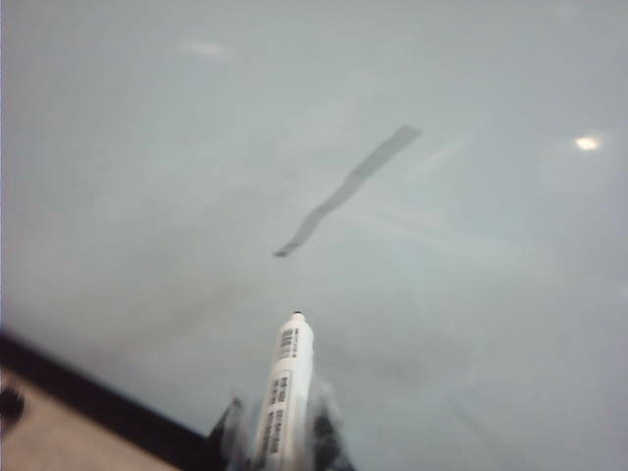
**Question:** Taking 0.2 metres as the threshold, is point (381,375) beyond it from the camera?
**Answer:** yes

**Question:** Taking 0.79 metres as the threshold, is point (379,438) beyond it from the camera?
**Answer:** no

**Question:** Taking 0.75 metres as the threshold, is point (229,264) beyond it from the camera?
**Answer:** no

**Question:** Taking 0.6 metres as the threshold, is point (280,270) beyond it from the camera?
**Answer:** no

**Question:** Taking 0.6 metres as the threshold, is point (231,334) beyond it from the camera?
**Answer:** no

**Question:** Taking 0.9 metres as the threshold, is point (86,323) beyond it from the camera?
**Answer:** no

